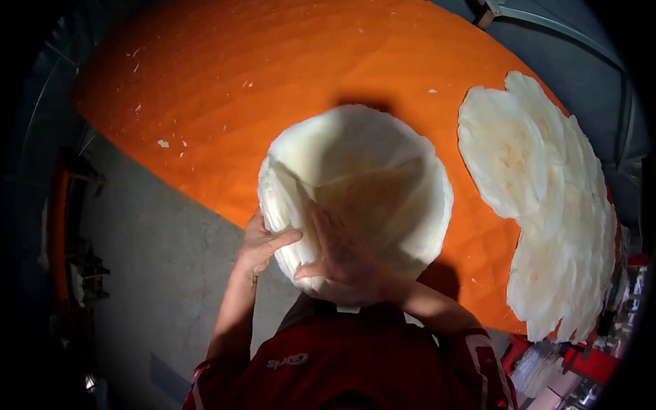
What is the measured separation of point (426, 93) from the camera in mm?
442

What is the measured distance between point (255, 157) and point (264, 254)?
0.754 feet

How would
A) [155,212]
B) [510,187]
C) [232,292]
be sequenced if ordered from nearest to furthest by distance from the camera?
[232,292], [510,187], [155,212]

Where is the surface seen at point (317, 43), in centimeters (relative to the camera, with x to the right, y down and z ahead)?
(-2.7, -42.7, 45.2)

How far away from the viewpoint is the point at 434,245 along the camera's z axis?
39.3cm

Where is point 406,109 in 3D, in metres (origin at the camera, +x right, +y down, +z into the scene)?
(0.179, -0.218, 0.434)

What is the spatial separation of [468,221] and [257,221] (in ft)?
1.476

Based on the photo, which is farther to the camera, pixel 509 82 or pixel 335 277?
pixel 509 82

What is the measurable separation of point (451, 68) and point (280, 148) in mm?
538

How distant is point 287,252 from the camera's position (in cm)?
32.7

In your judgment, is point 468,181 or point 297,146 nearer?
point 297,146

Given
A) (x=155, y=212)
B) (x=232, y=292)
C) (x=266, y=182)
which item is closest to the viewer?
(x=232, y=292)

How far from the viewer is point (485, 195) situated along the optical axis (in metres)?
0.429

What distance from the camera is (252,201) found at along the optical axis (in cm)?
41.8

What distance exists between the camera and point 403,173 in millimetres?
390

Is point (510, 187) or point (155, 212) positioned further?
point (155, 212)

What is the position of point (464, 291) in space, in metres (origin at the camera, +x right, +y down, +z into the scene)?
(0.340, 0.214, 0.426)

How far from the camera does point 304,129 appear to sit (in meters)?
0.399

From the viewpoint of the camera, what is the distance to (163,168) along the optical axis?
1.452ft

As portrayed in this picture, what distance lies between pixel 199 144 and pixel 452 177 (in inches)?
23.79

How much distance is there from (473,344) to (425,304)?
0.330ft

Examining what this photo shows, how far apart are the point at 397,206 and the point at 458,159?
0.210 meters

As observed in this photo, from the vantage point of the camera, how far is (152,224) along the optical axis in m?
1.284
